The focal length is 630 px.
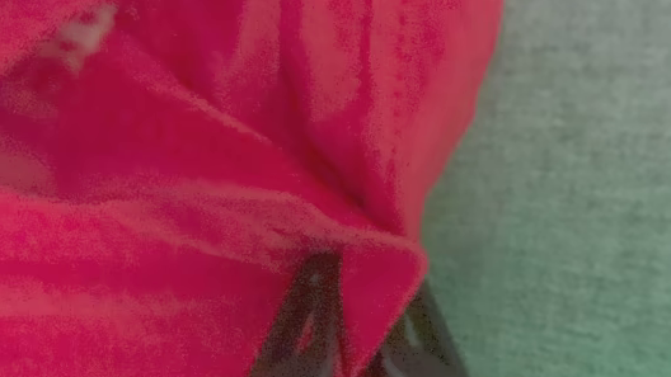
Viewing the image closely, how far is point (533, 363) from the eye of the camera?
0.099 metres

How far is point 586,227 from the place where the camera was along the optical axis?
9.0 centimetres

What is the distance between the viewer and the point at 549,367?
98 mm

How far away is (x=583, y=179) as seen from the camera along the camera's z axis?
0.290 ft

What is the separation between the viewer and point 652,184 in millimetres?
86

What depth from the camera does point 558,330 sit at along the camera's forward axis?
96 mm

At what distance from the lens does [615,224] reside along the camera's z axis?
89mm
